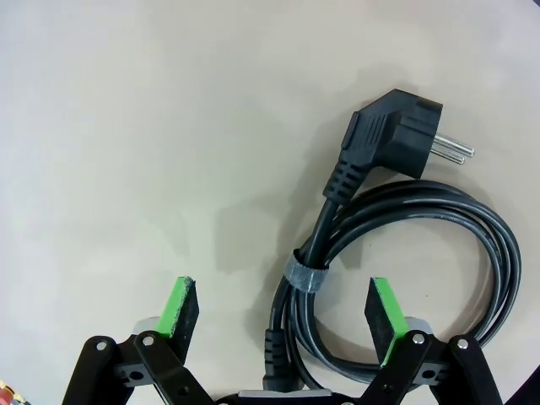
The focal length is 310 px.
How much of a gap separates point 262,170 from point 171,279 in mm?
85

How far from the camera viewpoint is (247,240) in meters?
0.16

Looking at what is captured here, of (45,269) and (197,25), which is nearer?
(197,25)

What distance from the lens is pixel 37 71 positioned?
144 millimetres

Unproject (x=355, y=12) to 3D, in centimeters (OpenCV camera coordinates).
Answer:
(4.1, -9.6, 12.4)

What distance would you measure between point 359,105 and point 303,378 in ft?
0.53

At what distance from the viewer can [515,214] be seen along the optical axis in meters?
0.14

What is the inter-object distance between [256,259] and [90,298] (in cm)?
12.7

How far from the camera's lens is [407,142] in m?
0.12

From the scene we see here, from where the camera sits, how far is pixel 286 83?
137mm

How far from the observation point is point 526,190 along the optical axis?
13.8cm

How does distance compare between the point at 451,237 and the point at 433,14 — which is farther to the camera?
the point at 451,237

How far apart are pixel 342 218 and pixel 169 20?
13.5 cm

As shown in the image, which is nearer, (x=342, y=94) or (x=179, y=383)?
(x=179, y=383)

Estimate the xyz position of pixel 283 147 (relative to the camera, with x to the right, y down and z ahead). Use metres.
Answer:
(0.006, -0.030, 0.146)

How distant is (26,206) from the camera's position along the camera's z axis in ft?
0.56

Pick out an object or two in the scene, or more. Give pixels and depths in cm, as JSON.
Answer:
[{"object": "plug", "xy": [392, 139], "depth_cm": 11.9}]

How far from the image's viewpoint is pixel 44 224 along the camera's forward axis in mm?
173
